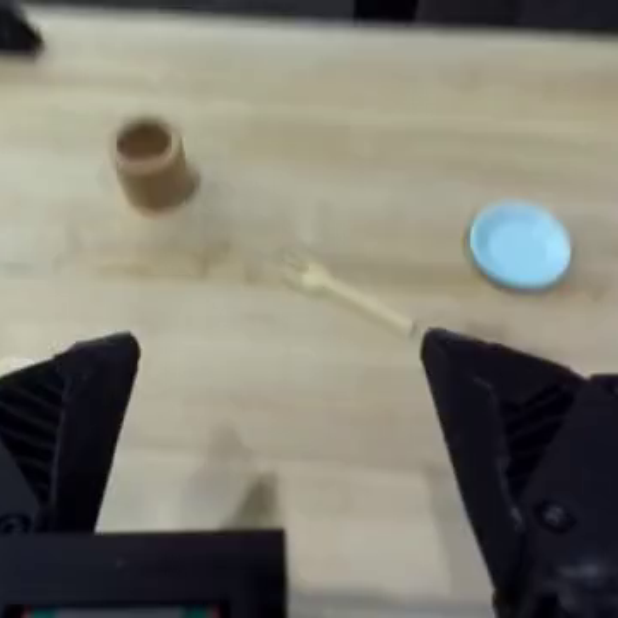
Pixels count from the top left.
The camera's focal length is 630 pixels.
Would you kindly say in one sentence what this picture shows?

The picture shows a blurry view past black gripper fingers of a cup, a fork and a small plate on a light wooden surface.

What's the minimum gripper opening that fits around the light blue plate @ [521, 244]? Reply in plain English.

My estimate is 85 millimetres.

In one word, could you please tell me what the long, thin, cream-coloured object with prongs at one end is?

Fork

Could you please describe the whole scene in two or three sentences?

A pale wooden surface holds a brown cup on the left, a light-coloured fork near the middle and a small light blue plate on the right. Two black gripper fingers reach in from the lower left and lower right, and the image is somewhat blurry.

